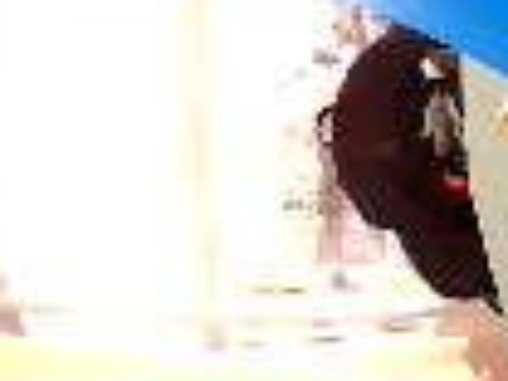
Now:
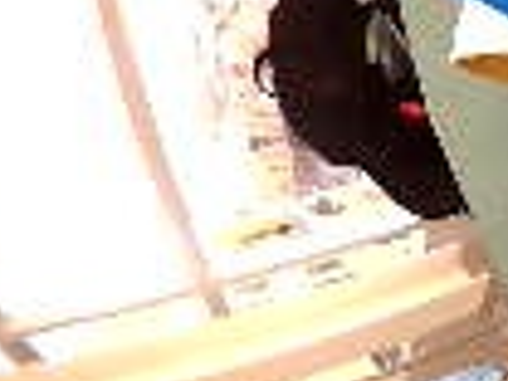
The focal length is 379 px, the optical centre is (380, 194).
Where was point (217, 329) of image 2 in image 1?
[206, 363]
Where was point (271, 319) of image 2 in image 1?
[262, 368]
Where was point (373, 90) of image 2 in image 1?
[420, 160]
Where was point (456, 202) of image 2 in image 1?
[484, 283]
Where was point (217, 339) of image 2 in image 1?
[203, 372]
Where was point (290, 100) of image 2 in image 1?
[344, 156]
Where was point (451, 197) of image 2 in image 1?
[480, 278]
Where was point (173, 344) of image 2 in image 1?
[161, 365]
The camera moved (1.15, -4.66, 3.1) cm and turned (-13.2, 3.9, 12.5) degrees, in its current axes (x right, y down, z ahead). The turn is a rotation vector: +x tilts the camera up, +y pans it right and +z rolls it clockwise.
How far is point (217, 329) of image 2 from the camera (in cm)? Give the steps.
In image 1: (206, 363)
Lens distortion: too large to triangulate
Estimated depth ≈ 139.4 cm
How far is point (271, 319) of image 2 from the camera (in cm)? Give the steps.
In image 1: (262, 368)
Lens distortion: too large to triangulate
Estimated depth ≈ 145.9 cm
